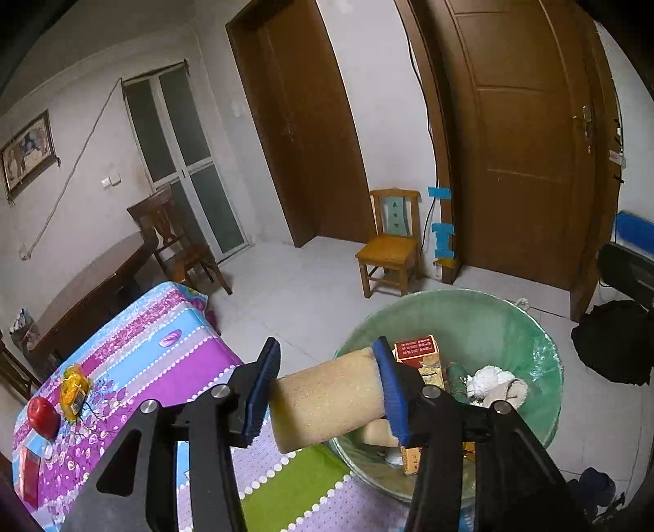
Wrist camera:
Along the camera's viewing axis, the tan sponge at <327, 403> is 8.7 centimeters out.
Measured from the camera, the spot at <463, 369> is 27.3 centimeters away.
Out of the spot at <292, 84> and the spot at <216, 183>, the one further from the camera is the spot at <216, 183>.
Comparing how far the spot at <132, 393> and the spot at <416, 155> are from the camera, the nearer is the spot at <132, 393>.
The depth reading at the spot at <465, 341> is 27.9 centimeters.
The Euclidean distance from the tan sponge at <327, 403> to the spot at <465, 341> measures 26.3 centimeters.
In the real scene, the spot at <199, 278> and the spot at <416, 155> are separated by 197.2 centimeters, point to point.
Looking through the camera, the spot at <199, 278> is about 206.6 centimeters away.
